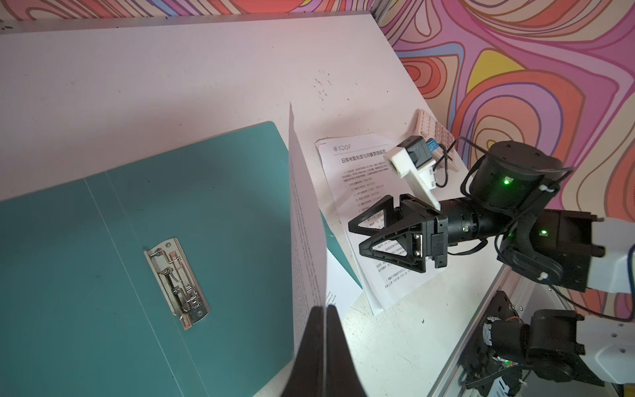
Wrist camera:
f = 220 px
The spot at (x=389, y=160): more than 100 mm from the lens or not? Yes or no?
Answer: yes
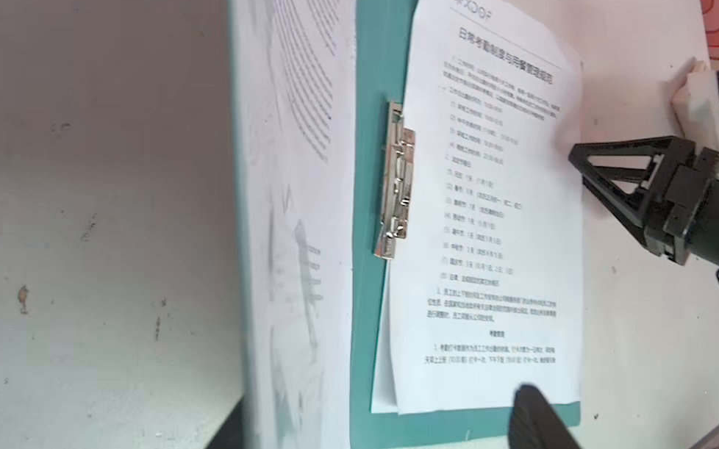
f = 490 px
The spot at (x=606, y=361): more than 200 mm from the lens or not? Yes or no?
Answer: yes
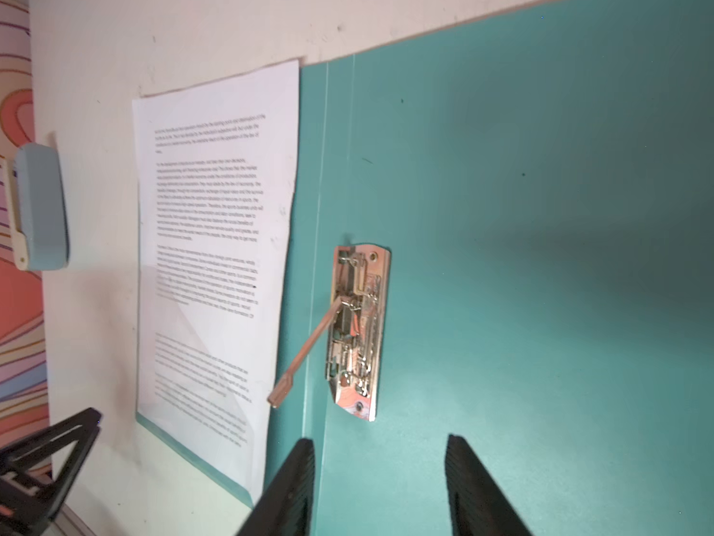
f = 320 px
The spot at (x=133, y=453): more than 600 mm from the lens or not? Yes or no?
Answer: no
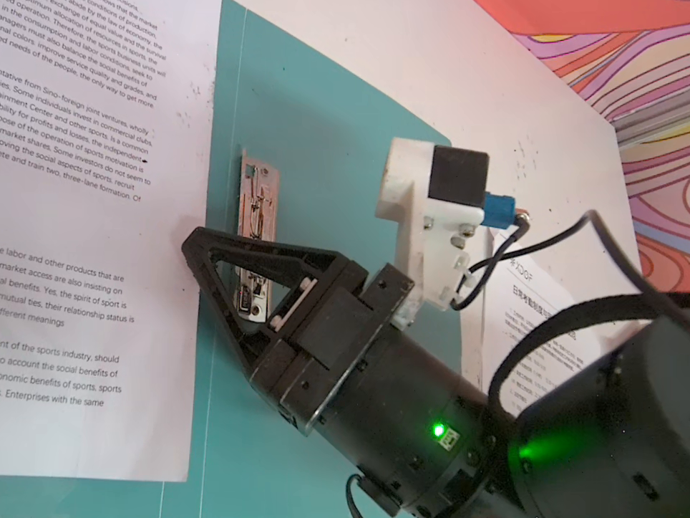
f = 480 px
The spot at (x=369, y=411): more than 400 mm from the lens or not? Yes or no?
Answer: no
